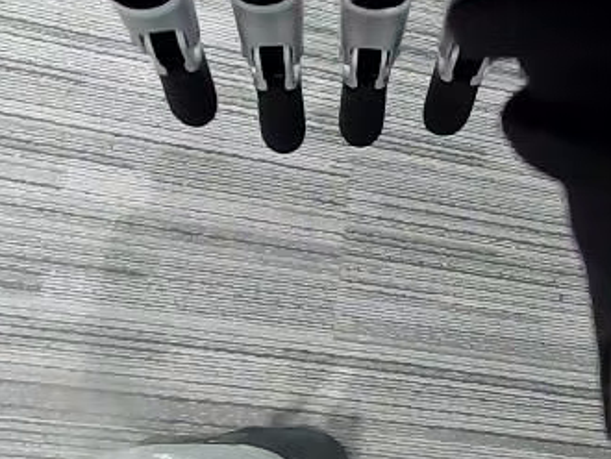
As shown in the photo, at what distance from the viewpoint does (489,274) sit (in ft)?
1.770

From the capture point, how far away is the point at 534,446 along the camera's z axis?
50.9cm

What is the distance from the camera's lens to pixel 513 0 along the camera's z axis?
2.31 inches

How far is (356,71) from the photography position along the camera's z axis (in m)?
0.177

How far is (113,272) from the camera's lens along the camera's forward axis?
19.37 inches

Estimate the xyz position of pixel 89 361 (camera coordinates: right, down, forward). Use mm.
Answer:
(-175, 108, 475)

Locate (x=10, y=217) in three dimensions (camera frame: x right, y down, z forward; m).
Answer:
(-0.245, -0.010, 0.490)

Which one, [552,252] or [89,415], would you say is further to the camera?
[552,252]

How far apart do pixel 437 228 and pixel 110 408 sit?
32.5 centimetres

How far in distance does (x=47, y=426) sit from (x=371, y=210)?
32.5cm

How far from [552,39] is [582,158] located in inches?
0.50

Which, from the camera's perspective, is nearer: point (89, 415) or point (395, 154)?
point (89, 415)

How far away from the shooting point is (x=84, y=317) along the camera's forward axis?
0.482 m

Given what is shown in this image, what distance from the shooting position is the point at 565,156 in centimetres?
6.2

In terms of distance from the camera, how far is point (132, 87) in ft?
1.735

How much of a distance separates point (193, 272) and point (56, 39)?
24.5 centimetres

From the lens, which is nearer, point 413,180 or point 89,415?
point 89,415

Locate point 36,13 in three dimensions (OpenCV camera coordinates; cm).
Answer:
(-24.2, -19.4, 53.4)

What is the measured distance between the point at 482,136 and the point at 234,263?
27.4 centimetres

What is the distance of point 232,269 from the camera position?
50.6cm

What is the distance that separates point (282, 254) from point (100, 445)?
0.695 ft
